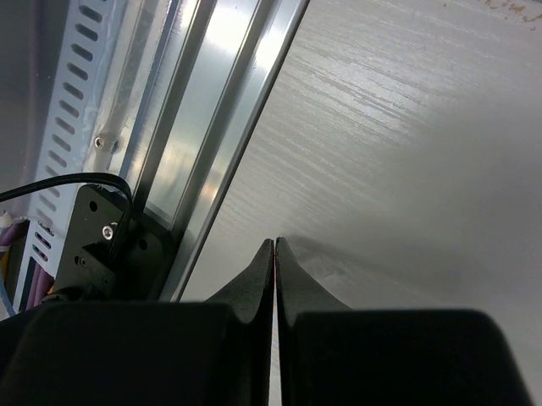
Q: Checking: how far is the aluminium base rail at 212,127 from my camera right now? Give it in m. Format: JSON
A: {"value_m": 0.163}
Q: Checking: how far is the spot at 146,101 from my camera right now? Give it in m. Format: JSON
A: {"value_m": 0.173}
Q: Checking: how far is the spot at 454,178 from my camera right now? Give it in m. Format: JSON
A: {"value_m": 0.126}
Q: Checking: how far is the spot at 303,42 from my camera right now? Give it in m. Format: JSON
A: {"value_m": 0.139}
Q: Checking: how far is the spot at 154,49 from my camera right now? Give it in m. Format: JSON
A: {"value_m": 0.165}
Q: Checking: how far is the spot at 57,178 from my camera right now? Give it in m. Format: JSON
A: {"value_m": 0.139}
